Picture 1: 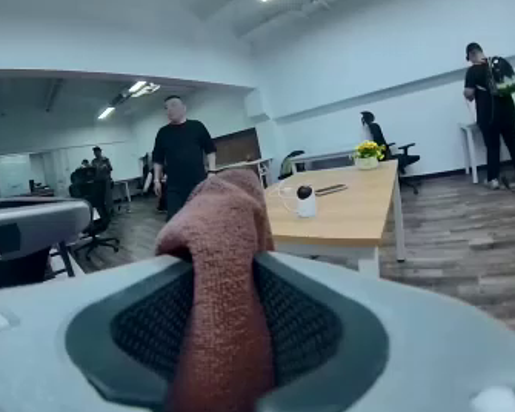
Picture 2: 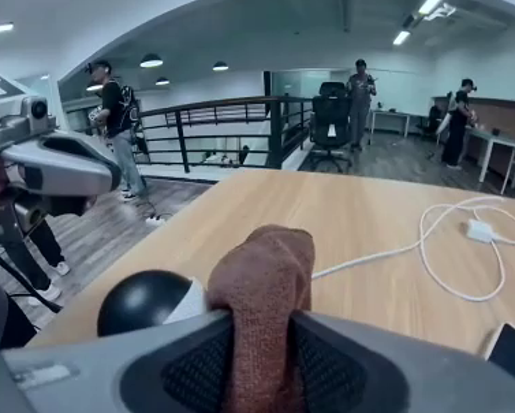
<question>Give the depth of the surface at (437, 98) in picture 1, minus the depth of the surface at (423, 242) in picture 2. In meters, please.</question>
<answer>2.39</answer>
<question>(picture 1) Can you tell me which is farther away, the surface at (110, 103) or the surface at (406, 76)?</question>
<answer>surface at (110, 103)</answer>
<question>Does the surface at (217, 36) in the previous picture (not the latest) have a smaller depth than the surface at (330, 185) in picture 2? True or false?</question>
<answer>false</answer>
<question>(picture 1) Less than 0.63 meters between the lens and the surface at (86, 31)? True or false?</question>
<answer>false</answer>
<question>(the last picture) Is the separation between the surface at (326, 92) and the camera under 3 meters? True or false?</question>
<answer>true</answer>
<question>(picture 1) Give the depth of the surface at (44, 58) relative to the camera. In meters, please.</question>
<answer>1.30</answer>
